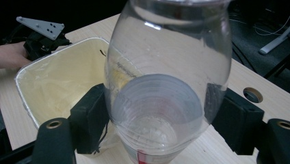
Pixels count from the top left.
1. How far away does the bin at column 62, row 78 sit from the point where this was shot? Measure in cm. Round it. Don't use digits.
twenty-nine centimetres
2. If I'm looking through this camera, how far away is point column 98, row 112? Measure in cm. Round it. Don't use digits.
eight centimetres
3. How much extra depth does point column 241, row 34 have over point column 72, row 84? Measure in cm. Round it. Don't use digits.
one hundred twenty-nine centimetres
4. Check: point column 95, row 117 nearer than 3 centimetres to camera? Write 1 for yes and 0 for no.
0
